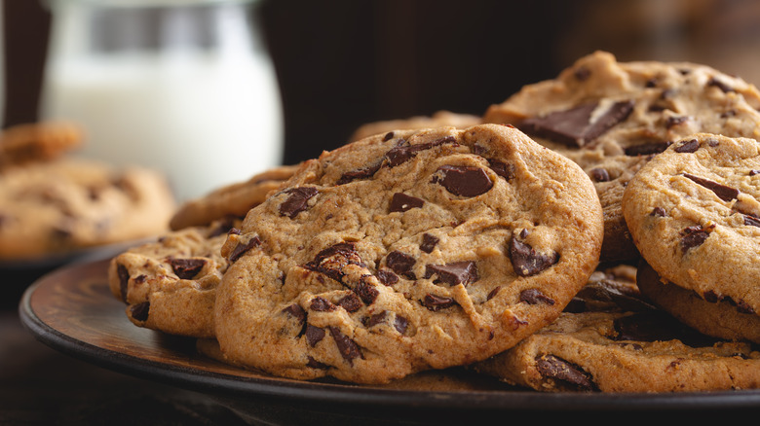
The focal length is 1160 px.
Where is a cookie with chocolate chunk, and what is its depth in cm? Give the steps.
Location: (407, 256)
Endpoints: (214, 311), (597, 200)
Size in pixels = sqrt((597 - 214)**2 + (311 - 200)**2) = 399 px
Real size ~ 7.6 cm
Distance = focal length * real size / size in pixels = 1160 * 7.6 / 399 = 22.1 cm
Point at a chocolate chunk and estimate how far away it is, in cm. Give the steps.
Location: (577, 124)
Endpoints: (522, 130), (632, 110)
Size in pixels = sqrt((632 - 522)**2 + (130 - 110)**2) = 112 px
Real size ~ 2.5 cm
Distance = focal length * real size / size in pixels = 1160 * 2.5 / 112 = 25.9 cm
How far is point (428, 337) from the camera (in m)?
0.209
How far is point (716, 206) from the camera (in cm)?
22.2
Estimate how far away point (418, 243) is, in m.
0.222
